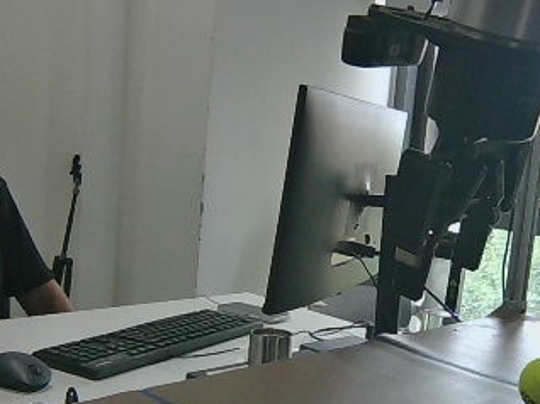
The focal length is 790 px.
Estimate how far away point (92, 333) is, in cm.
141.0
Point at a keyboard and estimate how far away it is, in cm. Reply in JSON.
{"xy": [121, 350], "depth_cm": 126.3}
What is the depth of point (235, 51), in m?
2.452
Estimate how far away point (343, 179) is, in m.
1.224
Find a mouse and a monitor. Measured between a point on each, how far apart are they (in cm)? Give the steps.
Mouse: pixel (16, 370), depth ≈ 110.4 cm
Monitor: pixel (347, 141), depth ≈ 121.0 cm
Difference across the image ≈ 57.4 cm
Depth difference = 121.0 − 110.4 = 10.6 cm
Distance = √(difference across the image² + depth difference²) = √(57.4² + 10.6²) = 58.4 cm
